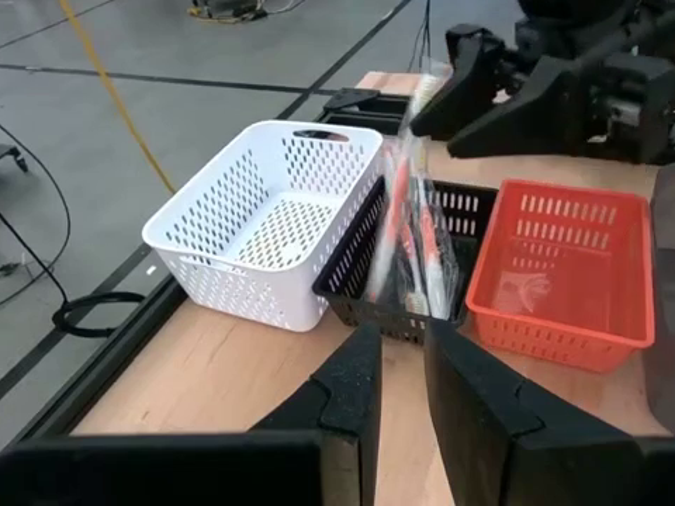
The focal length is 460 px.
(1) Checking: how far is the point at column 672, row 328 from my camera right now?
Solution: 0.32 m from the camera.
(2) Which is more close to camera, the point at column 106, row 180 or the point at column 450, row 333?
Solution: The point at column 450, row 333 is closest.
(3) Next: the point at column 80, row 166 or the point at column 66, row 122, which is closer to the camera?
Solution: That's the point at column 80, row 166.
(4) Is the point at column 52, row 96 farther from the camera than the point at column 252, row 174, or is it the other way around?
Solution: That's the point at column 52, row 96.
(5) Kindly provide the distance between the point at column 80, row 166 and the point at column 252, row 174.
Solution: Around 2.46 m, point to point.
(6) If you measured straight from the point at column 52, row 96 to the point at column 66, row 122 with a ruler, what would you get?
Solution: Estimated: 0.56 m.
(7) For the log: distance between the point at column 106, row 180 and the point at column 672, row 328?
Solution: Estimated: 2.53 m.
